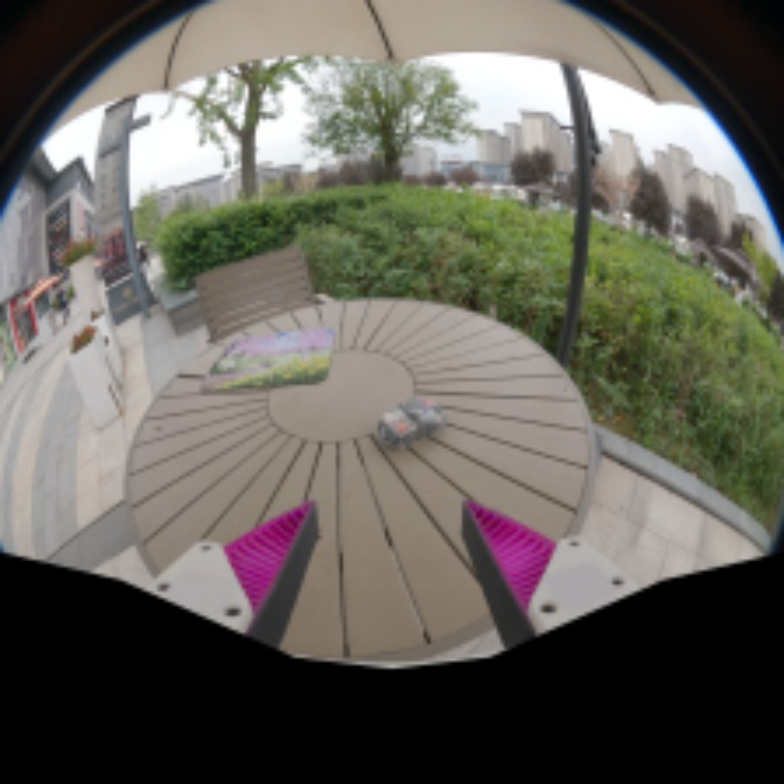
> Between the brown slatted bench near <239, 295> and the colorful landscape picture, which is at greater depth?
The brown slatted bench.
